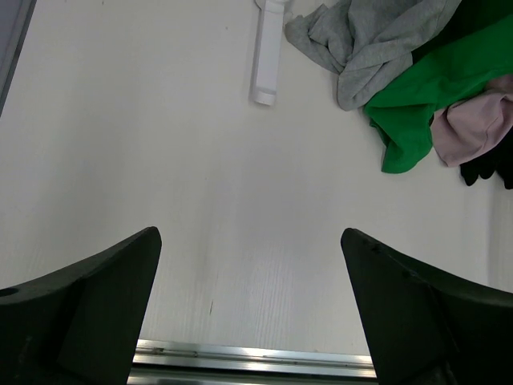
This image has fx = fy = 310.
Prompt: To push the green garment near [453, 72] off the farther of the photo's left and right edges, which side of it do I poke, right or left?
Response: Right

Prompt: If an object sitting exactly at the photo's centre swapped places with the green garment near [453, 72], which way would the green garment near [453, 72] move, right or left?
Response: Left

